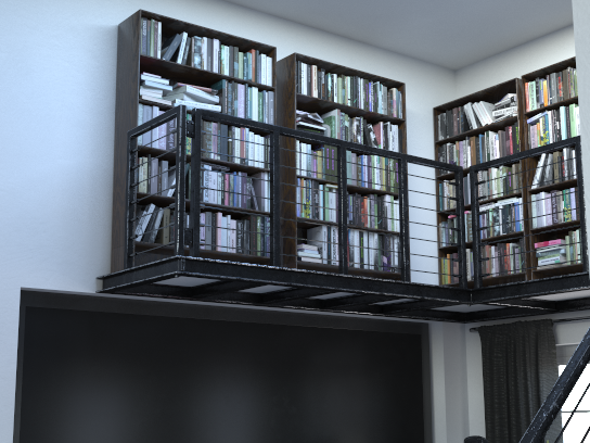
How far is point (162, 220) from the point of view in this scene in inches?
228

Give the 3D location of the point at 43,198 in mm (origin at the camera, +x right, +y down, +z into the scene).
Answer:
(-1469, -136, 5610)

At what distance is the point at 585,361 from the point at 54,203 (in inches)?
150

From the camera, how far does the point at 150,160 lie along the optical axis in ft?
17.8

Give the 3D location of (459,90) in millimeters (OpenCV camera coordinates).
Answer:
(1355, -1077, 7955)

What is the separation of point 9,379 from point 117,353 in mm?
750

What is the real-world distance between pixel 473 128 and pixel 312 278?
2483mm

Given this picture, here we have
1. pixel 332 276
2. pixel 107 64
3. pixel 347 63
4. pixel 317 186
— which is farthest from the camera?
pixel 347 63

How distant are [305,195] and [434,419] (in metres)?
2.18

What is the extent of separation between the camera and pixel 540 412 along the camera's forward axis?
95.9 inches

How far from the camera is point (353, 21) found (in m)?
7.01

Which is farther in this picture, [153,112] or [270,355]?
[270,355]

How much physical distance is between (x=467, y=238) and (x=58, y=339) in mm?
3229

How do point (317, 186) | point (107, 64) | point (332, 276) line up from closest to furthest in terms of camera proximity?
point (332, 276) < point (107, 64) < point (317, 186)

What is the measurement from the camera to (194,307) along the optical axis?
20.5 feet

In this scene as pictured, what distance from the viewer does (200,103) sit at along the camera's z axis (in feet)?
19.8

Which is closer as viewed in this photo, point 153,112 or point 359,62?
point 153,112

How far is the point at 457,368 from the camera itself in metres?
7.45

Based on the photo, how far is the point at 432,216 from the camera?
756 centimetres

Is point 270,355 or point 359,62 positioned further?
point 359,62

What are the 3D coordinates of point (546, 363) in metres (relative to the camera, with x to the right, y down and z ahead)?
(1.77, 1.00, 6.79)

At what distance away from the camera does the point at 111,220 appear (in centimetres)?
585

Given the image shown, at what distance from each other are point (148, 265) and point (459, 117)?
3.28m
